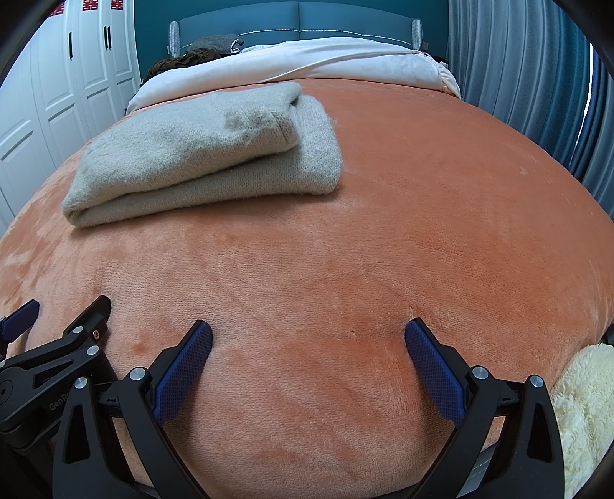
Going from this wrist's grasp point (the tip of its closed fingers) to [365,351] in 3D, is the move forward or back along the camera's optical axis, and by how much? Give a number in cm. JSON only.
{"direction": "back", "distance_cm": 3.0}

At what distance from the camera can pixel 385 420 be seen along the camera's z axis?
0.077 m

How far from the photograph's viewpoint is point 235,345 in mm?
100

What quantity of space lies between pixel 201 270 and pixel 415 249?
13.1 centimetres

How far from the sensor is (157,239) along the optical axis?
14.6 centimetres

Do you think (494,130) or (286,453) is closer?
(286,453)

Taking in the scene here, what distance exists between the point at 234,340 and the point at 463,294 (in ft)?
0.414

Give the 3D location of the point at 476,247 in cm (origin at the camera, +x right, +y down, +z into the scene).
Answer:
(12.1, -0.7, 14.1)

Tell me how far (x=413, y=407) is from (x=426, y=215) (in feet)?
0.441

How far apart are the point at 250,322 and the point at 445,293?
0.347 feet

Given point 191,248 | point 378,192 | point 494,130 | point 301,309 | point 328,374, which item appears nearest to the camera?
point 328,374

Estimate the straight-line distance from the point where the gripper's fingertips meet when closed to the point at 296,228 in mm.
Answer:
59

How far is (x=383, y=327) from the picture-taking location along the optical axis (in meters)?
0.106

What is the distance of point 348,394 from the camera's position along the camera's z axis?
0.086 meters

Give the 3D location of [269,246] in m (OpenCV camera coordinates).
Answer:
(-0.023, -0.006, 0.141)

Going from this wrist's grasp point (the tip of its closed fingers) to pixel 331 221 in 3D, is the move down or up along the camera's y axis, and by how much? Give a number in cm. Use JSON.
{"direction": "up", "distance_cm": 6.0}

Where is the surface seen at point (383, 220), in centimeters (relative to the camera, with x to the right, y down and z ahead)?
(5.2, -2.5, 15.7)

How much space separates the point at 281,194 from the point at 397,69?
123.6 cm

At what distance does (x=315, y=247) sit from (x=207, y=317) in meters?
0.073

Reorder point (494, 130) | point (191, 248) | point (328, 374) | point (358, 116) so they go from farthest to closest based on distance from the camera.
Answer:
1. point (494, 130)
2. point (358, 116)
3. point (191, 248)
4. point (328, 374)

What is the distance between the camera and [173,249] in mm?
140

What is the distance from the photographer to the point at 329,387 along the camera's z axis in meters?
0.088

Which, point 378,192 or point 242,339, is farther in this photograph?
point 378,192

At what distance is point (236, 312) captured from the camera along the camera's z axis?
4.40 inches

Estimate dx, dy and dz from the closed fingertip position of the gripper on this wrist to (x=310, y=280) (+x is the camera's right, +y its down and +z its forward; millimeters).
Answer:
(0, -24, -4)

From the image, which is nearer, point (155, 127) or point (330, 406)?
point (330, 406)

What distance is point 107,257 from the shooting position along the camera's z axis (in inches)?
5.31
